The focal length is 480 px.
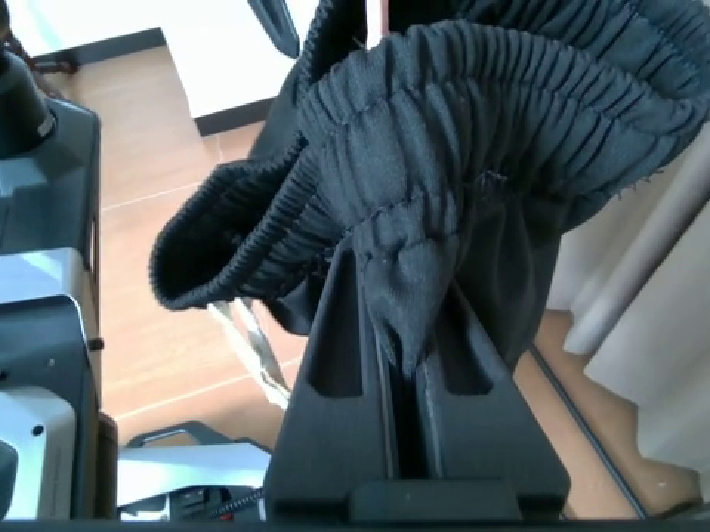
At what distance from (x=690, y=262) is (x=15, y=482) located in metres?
0.928

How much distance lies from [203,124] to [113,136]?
1.259ft

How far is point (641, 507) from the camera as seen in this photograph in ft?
3.354

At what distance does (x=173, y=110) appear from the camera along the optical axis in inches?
80.26

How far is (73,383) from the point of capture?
35.2 centimetres

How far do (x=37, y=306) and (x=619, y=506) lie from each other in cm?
118.1

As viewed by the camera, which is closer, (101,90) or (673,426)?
(673,426)

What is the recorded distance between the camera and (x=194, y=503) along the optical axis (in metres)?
0.882

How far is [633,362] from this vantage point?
103.8cm

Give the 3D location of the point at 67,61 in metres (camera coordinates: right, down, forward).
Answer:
(-1.391, -0.991, 2.252)

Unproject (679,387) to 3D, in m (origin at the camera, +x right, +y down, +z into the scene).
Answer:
(0.645, 0.243, 0.940)

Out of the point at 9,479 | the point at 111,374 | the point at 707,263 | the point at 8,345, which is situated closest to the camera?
the point at 9,479

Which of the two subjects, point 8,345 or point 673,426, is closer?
point 8,345

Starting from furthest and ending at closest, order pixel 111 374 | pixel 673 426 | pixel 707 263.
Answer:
pixel 111 374, pixel 673 426, pixel 707 263

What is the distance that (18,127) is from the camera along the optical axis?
434 millimetres

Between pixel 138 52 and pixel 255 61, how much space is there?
3.089 ft

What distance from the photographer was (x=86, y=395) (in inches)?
13.84

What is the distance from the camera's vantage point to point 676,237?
2.666 feet

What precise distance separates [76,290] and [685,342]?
101.7cm

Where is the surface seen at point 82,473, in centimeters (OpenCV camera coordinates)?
(-19.2, 14.7, 32.8)

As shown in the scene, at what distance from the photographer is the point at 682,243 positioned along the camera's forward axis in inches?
30.60

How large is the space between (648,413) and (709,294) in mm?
385

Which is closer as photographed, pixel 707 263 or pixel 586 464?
pixel 707 263
